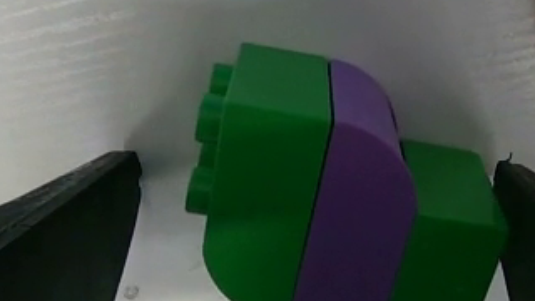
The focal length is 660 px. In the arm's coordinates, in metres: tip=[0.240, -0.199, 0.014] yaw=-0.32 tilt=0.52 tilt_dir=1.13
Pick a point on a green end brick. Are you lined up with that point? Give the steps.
Green end brick: pixel (455, 246)
Going straight down, the gripper lands at: (311, 174)
Error right in the picture ≈ 0.027 m
Error up in the picture ≈ -0.002 m
Picture right, in the arm's axes = (cos(yaw), sin(yaw)) = (cos(-0.32), sin(-0.32)) = (0.949, -0.315)
Picture up, in the arm's axes = (-sin(yaw), cos(yaw)) = (0.315, 0.949)
Move = error right × picture right + error up × picture up = 0.027 × (0.949, -0.315) + (-0.002) × (0.315, 0.949) = (0.025, -0.010) m
Goal = tip + move = (0.240, -0.199) + (0.025, -0.010) = (0.265, -0.209) m
Distance to move = √(0.025² + (-0.010)²) = 0.027 m
Lined up (within 0.02 m)? 0.027 ≥ 0.02, so no
